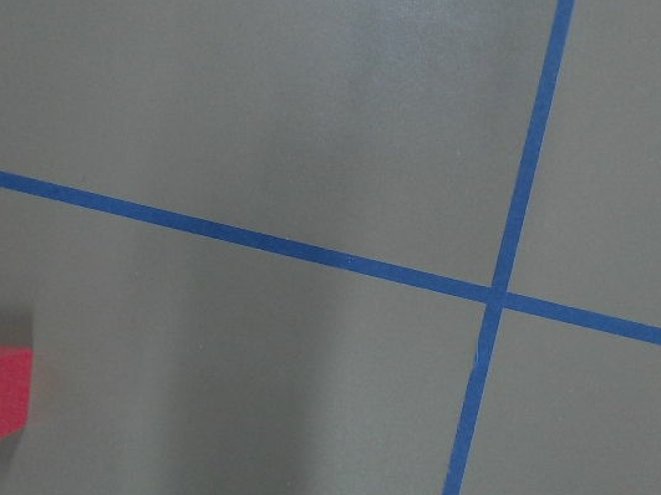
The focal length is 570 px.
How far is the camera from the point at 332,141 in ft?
1.17

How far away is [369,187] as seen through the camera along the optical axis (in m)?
0.36

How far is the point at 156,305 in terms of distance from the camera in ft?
1.18

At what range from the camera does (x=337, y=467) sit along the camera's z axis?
354 mm

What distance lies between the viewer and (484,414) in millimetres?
352

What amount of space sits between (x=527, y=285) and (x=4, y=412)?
31.9 cm

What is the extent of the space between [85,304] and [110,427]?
3.09 inches

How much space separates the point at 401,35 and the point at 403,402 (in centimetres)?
22.8

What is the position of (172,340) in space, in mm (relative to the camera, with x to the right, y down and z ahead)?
(-99, 58, 358)

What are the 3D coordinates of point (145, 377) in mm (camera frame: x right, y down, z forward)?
(-116, 81, 359)

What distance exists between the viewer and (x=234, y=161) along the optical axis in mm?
359

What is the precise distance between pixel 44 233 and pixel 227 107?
5.54 inches

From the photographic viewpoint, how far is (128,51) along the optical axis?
0.36 metres

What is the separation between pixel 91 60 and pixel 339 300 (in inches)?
8.63

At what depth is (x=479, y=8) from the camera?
0.36m

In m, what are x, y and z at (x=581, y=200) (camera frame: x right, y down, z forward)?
(0.154, -0.029, 0.352)

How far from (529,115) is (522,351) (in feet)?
0.48

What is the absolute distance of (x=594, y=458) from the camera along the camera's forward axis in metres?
0.35
